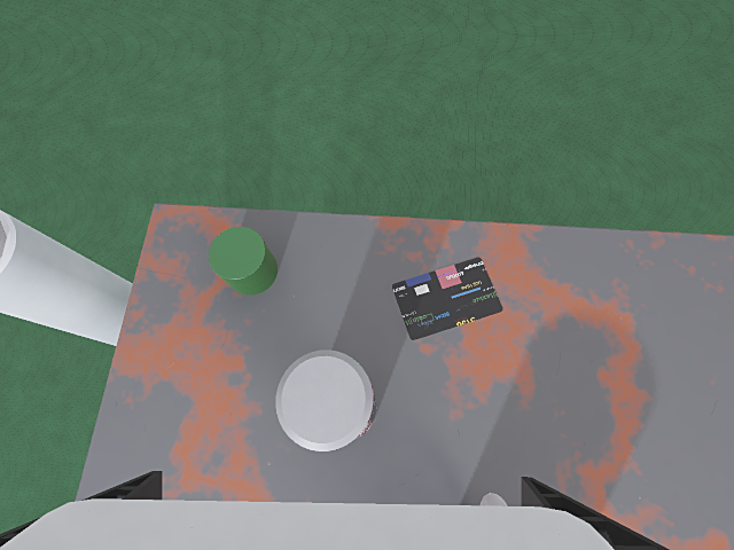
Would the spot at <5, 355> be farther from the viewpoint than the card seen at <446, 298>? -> yep
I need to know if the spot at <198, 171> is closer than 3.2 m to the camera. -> yep
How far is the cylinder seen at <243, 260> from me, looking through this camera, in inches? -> around 13.9 in
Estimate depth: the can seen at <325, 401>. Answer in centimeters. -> around 23.0 cm
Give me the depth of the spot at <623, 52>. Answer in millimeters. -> around 1500 mm
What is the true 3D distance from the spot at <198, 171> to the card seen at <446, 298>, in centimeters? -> around 124.4 cm
